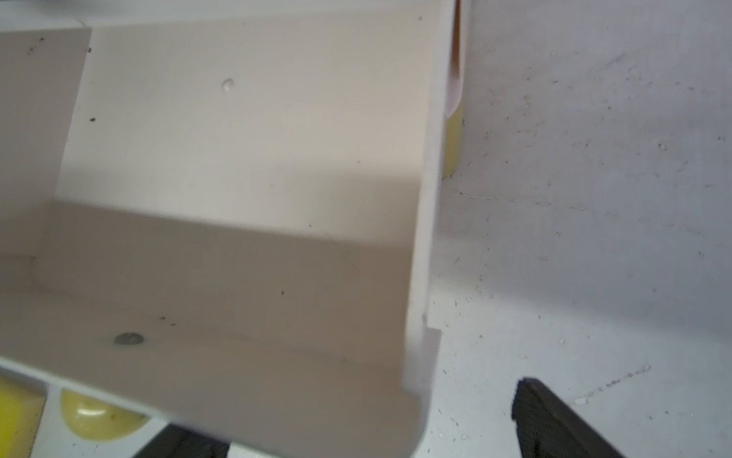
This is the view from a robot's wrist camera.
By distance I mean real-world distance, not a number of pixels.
spatial distance pixel (x=389, y=136) to pixel (x=544, y=16)	15.0 centimetres
pixel (x=17, y=92) depth	14.7 centimetres
deeper of pixel (x=389, y=136) and pixel (x=82, y=190)	Pixel (x=82, y=190)
